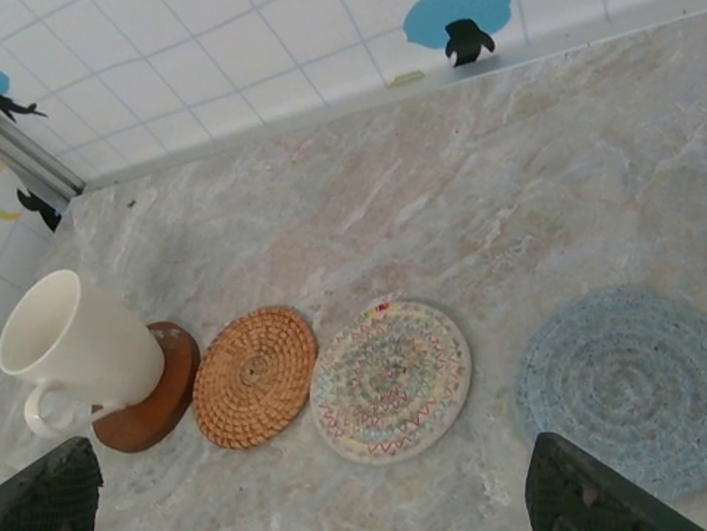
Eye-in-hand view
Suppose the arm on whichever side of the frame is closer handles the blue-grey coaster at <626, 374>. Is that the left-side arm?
No.
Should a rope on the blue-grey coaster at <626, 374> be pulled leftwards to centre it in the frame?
Yes.
